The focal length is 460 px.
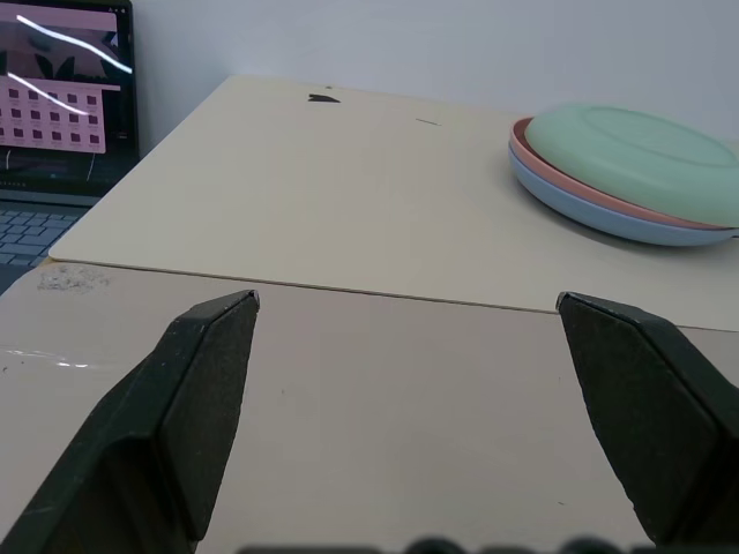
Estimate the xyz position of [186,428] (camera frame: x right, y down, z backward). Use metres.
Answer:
(-0.026, 0.021, -0.064)

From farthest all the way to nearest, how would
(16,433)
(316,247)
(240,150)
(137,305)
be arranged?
(240,150), (316,247), (137,305), (16,433)

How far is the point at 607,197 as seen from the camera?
308mm

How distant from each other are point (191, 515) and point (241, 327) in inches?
1.37

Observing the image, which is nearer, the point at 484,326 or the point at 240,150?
the point at 484,326

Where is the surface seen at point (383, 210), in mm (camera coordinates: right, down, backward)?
(10, -48, -322)

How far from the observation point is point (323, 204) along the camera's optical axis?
1.044ft

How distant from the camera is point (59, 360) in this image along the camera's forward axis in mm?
186

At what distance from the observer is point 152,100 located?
0.59m

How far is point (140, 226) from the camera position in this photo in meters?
0.27

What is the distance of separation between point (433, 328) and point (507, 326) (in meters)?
0.04

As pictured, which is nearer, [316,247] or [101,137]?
[316,247]

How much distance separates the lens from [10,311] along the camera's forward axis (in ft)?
0.67

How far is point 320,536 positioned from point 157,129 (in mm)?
606

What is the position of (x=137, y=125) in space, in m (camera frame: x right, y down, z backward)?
(-0.287, -0.191, -0.560)

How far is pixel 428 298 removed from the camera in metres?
0.25

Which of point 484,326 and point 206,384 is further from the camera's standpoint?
point 484,326

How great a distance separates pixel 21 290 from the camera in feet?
0.71

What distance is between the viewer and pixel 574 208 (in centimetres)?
32.5

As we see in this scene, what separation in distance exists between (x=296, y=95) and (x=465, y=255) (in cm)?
34.9

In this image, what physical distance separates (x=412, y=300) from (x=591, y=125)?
0.21 metres

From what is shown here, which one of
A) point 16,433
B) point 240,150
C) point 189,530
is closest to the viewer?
point 189,530

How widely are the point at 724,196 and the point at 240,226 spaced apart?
320 millimetres
